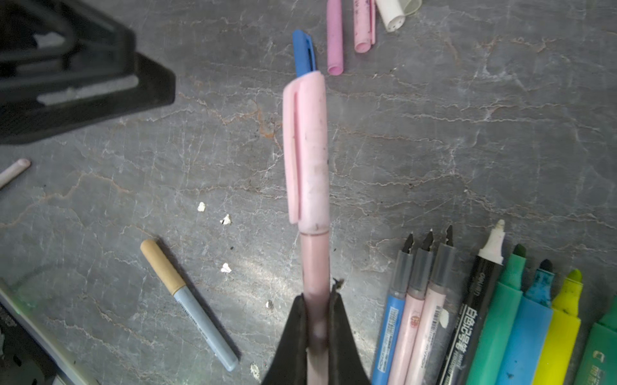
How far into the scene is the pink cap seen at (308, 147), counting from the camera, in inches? 3.1 inches
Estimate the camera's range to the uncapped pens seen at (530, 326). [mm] 134 millimetres
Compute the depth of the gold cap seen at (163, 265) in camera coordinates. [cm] 20.4 centimetres
